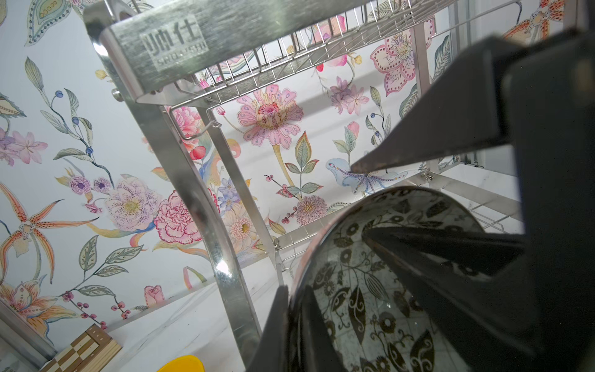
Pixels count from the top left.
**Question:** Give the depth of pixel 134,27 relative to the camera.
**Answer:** 0.100 meters from the camera.

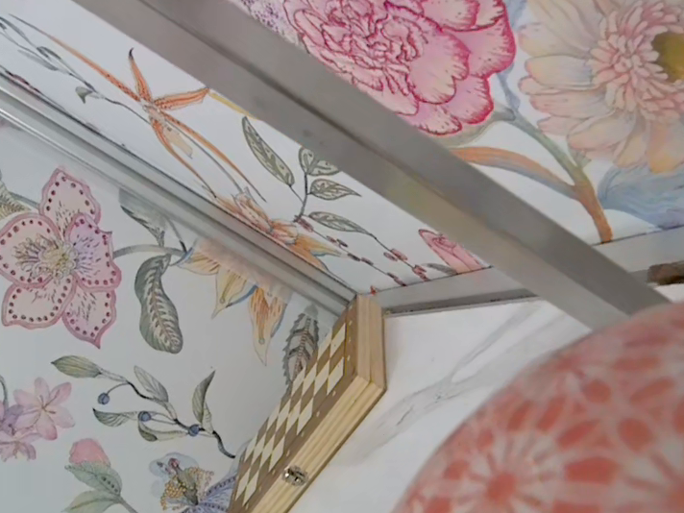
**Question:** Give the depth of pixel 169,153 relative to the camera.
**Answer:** 0.667 meters from the camera.

